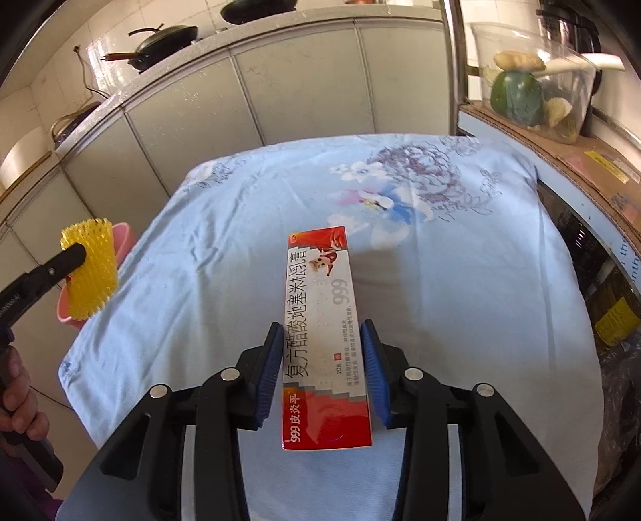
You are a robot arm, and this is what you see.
[request] does point (x=309, y=434) exceed 40 mm in distance from the camera
(Y/N)
[reply] Y
[request] Given 70 mm, is the blue flowered cloth at pixel (x=460, y=280) nearer the camera than that? (Y/N)
[reply] N
[request] Compare the depth of point (x=303, y=437) and point (x=521, y=335); which is closer to the camera?
[reply] Point (x=303, y=437)
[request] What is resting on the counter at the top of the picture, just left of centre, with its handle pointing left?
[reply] It is a dark frying pan with a lid.
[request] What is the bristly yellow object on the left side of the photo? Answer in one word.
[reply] Brush
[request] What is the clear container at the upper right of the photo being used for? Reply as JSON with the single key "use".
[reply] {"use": "holding vegetables"}
[request] what depth is point (x=321, y=251) at
[reply] 155 mm
